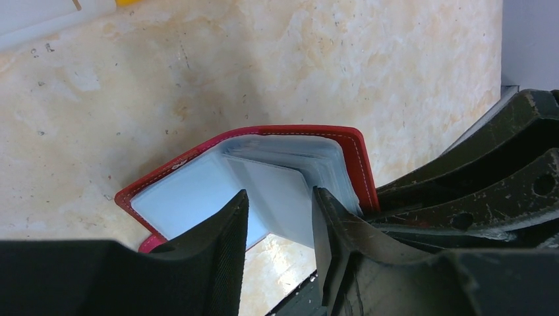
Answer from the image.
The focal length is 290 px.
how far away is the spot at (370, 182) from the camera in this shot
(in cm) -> ~14.6 centimeters
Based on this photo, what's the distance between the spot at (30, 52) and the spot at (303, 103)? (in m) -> ~0.181 meters
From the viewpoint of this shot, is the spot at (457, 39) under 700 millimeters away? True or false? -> true
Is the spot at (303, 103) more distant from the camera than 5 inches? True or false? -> true
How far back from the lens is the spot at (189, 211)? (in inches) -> ~7.3 inches
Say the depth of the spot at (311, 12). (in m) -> ~0.237 meters
